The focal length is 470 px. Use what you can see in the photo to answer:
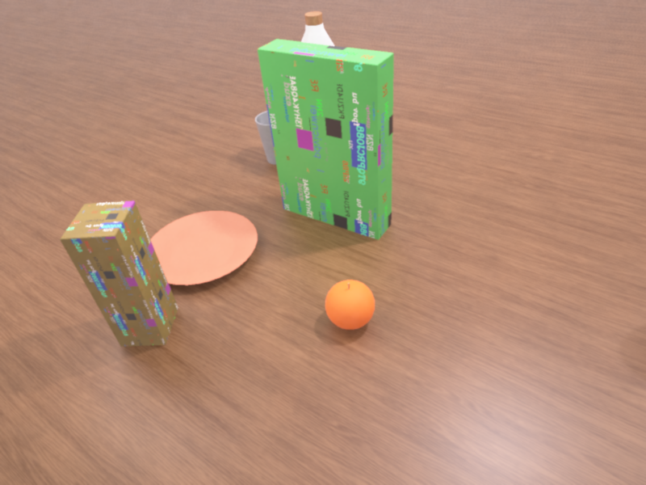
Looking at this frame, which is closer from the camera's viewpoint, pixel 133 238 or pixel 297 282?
pixel 133 238

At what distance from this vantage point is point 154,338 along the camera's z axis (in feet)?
2.193

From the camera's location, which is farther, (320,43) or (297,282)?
(320,43)

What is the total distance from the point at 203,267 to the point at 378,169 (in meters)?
0.333

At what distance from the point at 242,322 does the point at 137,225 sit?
0.207 metres

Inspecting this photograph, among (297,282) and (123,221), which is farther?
(297,282)

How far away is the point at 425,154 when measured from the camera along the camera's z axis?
1027 millimetres

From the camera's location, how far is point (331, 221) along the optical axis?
85.6 cm

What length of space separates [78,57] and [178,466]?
1.741 m

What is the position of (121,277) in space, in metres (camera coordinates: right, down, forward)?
(-0.254, 0.044, 0.592)

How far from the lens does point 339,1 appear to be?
2.116 meters

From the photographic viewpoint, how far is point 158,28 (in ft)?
6.590

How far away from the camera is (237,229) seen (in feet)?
2.816

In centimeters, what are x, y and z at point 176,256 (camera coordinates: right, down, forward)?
(-25.6, 2.5, 82.3)

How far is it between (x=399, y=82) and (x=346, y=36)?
481mm

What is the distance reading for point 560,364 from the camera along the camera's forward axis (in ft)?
1.973

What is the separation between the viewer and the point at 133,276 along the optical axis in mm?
590
